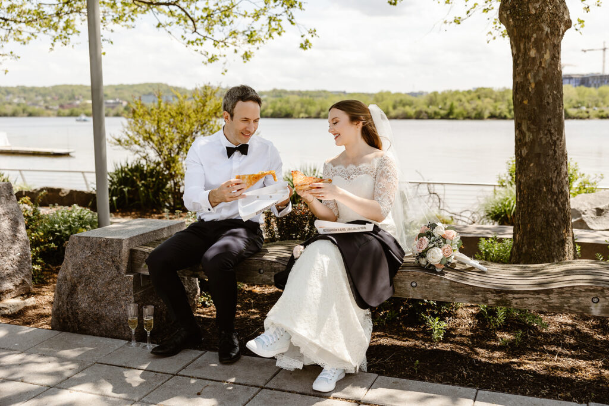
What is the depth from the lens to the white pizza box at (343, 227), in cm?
316.6
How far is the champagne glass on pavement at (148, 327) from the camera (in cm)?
336.3
